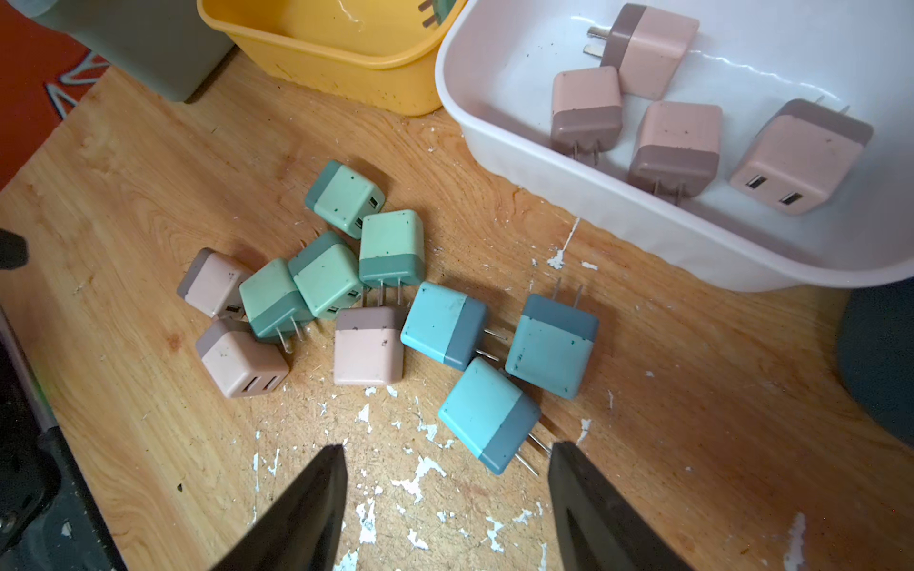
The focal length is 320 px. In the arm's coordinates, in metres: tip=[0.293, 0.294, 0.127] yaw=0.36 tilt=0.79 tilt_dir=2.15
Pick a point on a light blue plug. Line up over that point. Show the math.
Light blue plug: at (486, 412)
Going straight down, the gripper lands at: (482, 426)
Error right in the image ≈ 0.002 m
Error up in the image ≈ 0.007 m
Image right, in the arm's axes = (cos(yaw), sin(yaw)) = (cos(0.36), sin(0.36)) = (0.936, 0.352)
Image up, in the arm's axes = (-sin(yaw), cos(yaw)) = (-0.352, 0.936)
Move = error right × image right + error up × image up = 0.002 × (0.936, 0.352) + 0.007 × (-0.352, 0.936) = (-0.001, 0.007) m
New position = tip + move = (0.293, 0.294) + (-0.001, 0.007) = (0.292, 0.301) m
Length of the move = √((-0.001)² + 0.007²) = 0.007 m
Lined up before moving (within 0.02 m)? 0.007 < 0.02, so yes
